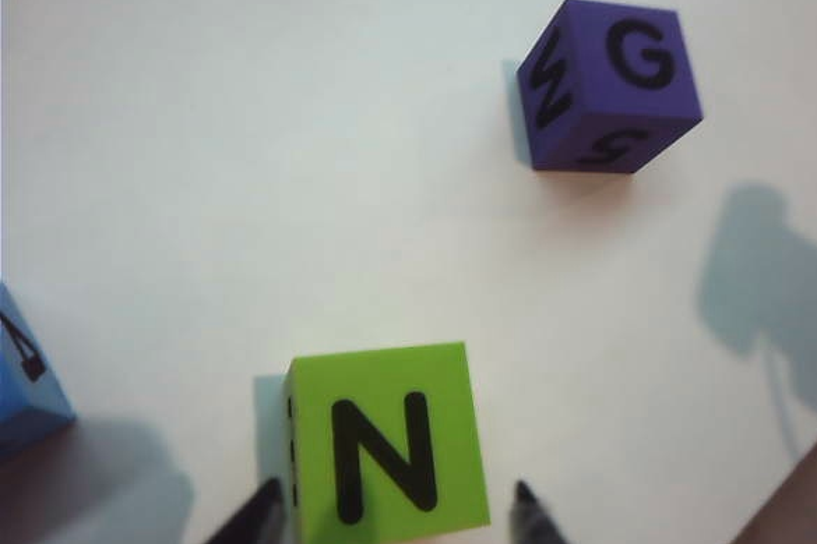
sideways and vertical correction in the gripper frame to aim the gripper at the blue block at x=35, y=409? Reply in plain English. Shift 3.7 in to the left and 1.2 in down.
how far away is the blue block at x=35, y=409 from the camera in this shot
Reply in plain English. The blue block at x=35, y=409 sits about 6.1 in away.
